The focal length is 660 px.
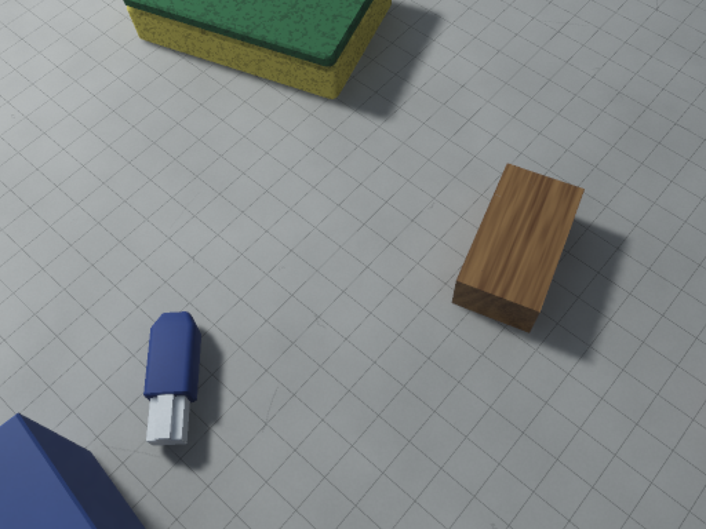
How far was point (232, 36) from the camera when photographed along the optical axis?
0.935ft

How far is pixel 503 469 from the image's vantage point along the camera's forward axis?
0.710 feet

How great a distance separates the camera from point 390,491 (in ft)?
0.71

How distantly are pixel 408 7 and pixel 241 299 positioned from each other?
6.61 inches

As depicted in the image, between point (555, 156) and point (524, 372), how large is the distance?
9.7 cm

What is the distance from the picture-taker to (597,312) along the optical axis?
24.1 centimetres

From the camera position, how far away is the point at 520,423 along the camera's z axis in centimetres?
22.3

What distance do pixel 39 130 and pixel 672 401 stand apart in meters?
0.28

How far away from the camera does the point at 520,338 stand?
0.780 feet

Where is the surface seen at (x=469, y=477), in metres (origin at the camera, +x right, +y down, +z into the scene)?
(0.039, 0.070, 0.216)

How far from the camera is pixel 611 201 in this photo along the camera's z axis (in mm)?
263

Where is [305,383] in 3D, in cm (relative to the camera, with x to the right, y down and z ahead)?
(-1.7, 4.2, 23.4)

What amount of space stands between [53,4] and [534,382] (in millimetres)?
289

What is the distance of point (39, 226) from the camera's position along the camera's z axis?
0.888ft
